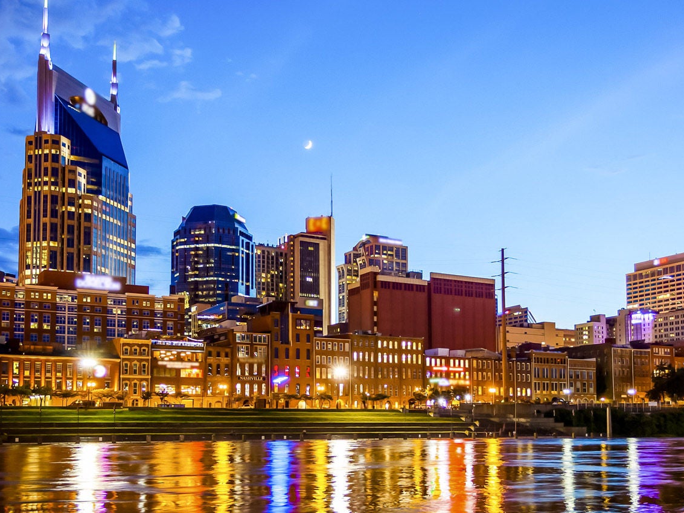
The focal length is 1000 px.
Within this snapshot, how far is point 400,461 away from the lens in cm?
6844

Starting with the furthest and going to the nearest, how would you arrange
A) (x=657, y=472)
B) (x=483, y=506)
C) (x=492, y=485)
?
(x=657, y=472) > (x=492, y=485) > (x=483, y=506)

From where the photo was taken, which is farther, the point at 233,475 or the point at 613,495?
the point at 233,475

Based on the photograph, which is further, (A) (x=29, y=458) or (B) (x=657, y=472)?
(A) (x=29, y=458)

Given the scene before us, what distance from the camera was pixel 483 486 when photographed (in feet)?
153

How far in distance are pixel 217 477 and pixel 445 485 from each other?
40.9 feet

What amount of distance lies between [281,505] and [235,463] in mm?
28571

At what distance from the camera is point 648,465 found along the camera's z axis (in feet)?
208

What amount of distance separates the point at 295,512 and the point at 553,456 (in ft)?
148

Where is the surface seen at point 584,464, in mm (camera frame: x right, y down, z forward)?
(15939, 13741, 65403)

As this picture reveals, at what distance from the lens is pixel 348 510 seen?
36395mm

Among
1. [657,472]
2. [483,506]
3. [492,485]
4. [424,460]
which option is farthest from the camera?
[424,460]

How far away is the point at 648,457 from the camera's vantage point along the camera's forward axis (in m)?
75.6

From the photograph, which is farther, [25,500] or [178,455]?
[178,455]

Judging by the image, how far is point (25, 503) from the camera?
39.3 metres

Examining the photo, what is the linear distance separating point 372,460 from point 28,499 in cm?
3234

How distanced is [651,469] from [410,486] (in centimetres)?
1978

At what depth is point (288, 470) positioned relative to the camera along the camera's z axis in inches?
2302

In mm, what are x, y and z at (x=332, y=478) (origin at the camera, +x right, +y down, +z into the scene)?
(-454, 11421, 51408)

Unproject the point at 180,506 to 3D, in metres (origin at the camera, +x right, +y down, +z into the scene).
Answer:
(-6.02, 9.39, 37.83)

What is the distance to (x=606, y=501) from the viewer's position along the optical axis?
3981 cm

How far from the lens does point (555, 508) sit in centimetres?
3708

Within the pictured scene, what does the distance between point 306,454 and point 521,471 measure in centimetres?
2660
